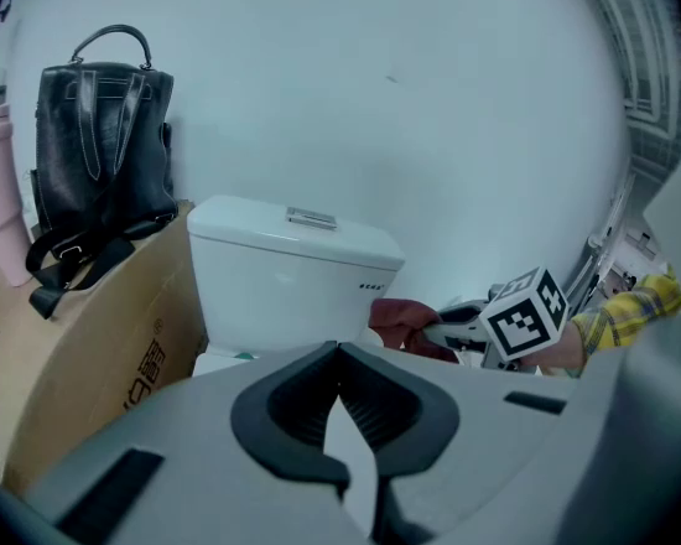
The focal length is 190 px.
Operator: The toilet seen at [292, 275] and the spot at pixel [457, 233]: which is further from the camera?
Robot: the spot at pixel [457, 233]
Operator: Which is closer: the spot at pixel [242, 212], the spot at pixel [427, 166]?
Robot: the spot at pixel [242, 212]
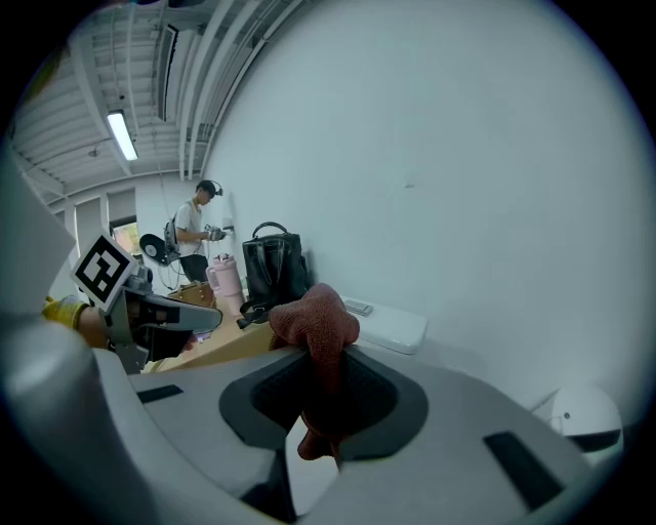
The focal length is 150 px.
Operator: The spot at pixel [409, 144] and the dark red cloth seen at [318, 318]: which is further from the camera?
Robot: the spot at pixel [409, 144]
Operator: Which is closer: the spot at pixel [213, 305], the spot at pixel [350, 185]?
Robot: the spot at pixel [350, 185]
